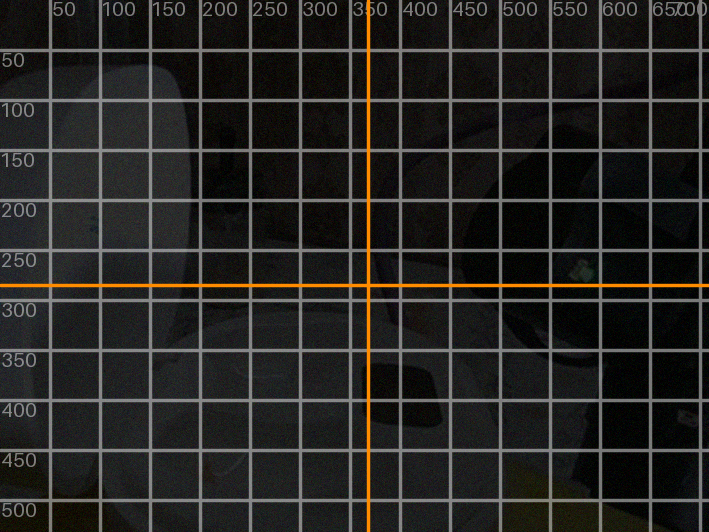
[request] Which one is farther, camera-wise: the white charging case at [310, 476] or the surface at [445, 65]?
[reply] the surface at [445, 65]
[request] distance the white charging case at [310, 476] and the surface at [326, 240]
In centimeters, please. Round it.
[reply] 78 centimetres
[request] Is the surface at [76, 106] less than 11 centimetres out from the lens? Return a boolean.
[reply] true
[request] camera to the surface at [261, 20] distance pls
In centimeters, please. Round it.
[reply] 77 centimetres
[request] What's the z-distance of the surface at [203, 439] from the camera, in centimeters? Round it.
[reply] 7 centimetres
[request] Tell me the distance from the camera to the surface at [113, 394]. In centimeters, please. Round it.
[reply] 8 centimetres
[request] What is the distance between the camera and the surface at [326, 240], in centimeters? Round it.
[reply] 85 centimetres
